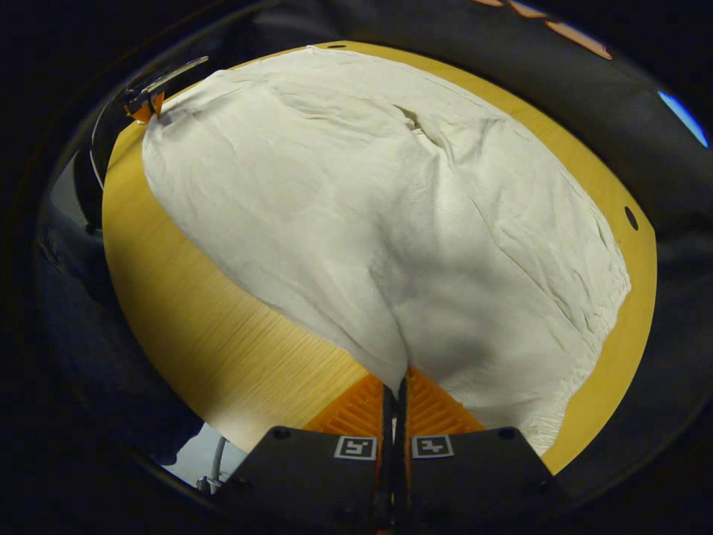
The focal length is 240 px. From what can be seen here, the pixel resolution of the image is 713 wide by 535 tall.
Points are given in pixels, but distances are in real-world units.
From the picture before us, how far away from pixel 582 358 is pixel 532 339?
7.8 cm

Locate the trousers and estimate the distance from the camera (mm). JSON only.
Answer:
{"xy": [393, 223], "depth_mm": 167}

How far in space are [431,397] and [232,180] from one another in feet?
0.76

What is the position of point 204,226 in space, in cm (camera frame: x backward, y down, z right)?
(-16.7, -3.9, -12.9)

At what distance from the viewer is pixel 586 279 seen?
15.2 cm

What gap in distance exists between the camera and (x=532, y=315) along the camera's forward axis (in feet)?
0.48

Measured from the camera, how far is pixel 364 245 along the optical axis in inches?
6.31

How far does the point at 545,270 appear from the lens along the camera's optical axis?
0.16m

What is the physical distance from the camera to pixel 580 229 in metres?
0.17

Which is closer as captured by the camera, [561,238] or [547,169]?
[561,238]

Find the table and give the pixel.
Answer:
[192, 327]

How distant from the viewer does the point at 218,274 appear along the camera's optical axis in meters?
0.17

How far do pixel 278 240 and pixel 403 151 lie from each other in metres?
0.14

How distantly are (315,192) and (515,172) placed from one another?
222 millimetres

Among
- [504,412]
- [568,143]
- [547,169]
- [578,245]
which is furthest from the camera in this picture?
[568,143]

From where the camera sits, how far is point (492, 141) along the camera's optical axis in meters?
0.23

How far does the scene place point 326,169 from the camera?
0.18m

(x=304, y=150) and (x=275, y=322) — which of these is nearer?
(x=275, y=322)

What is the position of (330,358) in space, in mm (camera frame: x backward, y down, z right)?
(-155, 71, -20)
